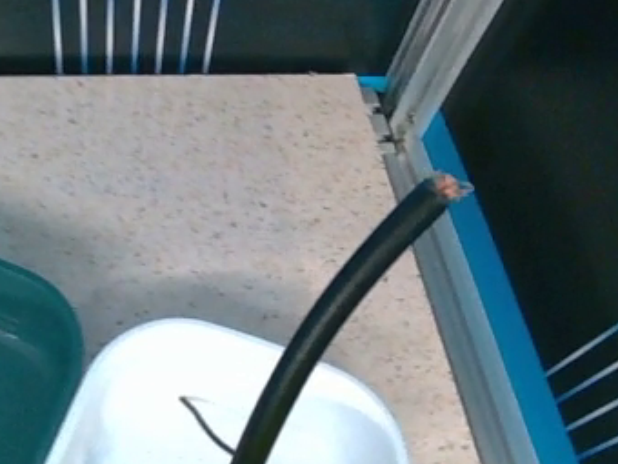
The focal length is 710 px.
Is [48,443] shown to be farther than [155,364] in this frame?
No

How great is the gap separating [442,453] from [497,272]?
15.0cm

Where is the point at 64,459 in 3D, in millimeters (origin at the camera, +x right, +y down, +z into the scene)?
(-112, 105, 310)

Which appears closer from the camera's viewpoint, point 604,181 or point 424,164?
point 604,181

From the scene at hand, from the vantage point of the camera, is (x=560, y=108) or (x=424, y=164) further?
(x=424, y=164)

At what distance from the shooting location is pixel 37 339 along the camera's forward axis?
37.8cm

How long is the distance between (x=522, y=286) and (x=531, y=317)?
22 mm

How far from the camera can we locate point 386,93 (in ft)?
1.965

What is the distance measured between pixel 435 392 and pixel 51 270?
0.809 feet

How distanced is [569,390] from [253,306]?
203 millimetres

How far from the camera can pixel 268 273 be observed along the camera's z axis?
0.460 metres

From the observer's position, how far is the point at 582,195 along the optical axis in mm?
447

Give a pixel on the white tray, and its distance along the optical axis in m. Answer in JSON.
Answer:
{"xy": [386, 441], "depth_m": 0.352}

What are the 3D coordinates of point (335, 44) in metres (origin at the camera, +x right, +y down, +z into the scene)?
(0.018, -0.143, 0.564)

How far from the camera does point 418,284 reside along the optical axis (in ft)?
1.591

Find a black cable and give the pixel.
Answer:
(313, 335)

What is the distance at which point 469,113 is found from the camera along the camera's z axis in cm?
55.6

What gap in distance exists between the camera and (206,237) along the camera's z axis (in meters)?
0.463

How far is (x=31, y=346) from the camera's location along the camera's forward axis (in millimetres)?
382
